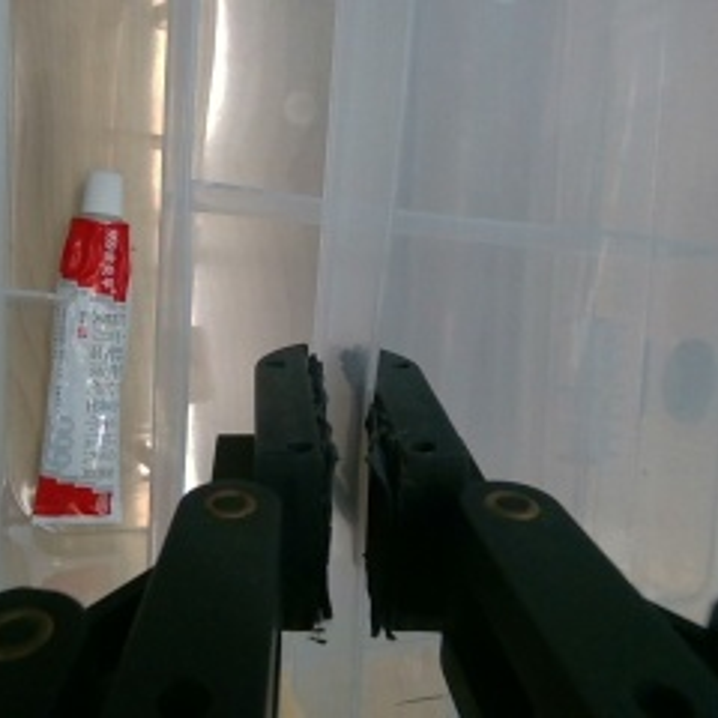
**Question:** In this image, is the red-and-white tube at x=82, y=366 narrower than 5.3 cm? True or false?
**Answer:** true

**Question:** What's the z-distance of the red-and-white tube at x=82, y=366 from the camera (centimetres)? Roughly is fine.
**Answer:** I'd estimate 24 cm.

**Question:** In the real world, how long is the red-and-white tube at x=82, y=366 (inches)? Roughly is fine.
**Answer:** 5 in or so.

